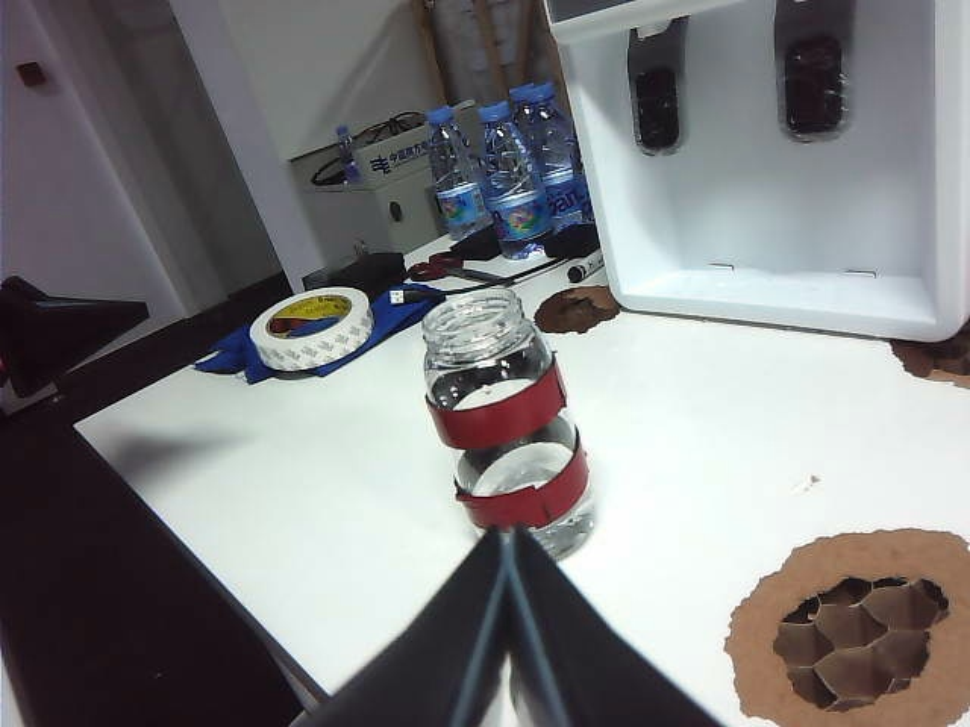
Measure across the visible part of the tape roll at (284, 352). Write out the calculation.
Actual size ~ 10.9 cm
Opposite edges: (257, 347), (369, 310)
Apparent size = sqrt((369 - 257)**2 + (347 - 310)**2) = 118 px
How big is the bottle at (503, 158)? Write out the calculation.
Actual size ~ 16.0 cm
Opposite edges: (486, 106), (533, 251)
Apparent size = sqrt((533 - 486)**2 + (251 - 106)**2) = 152 px
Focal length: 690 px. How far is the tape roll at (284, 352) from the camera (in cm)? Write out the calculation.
Distance = focal length * actual size / apparent size = 690 * 10.9 / 118 = 63.7 cm
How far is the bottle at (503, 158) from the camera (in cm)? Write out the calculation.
Distance = focal length * actual size / apparent size = 690 * 16.0 / 152 = 72.6 cm
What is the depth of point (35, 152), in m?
3.54
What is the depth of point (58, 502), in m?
2.42
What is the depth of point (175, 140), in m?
3.94
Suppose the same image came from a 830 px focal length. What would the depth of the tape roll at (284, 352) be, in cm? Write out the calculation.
Distance = focal length * actual size / apparent size = 830 * 10.9 / 118 = 76.7 cm
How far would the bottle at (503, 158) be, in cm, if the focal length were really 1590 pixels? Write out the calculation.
Distance = focal length * actual size / apparent size = 1590 * 16.0 / 152 = 167.4 cm
